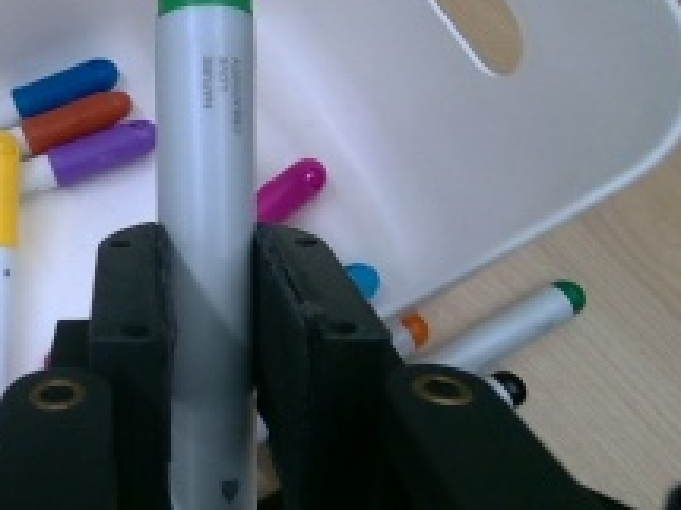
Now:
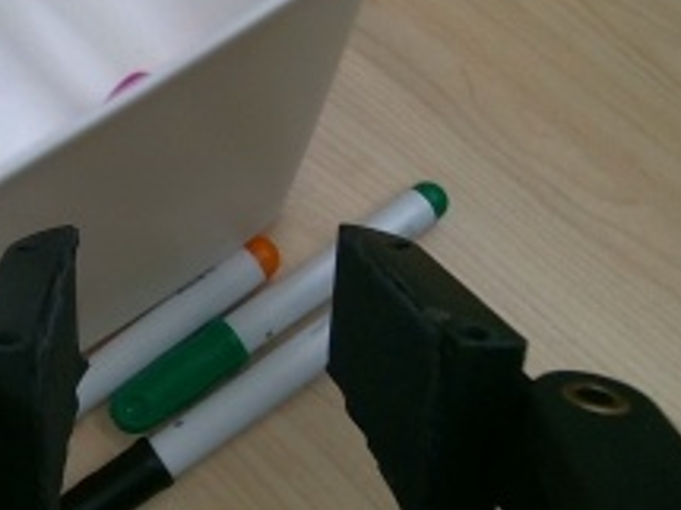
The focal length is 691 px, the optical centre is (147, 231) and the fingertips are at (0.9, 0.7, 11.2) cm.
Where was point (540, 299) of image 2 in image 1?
[659, 398]
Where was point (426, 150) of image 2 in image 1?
[564, 248]
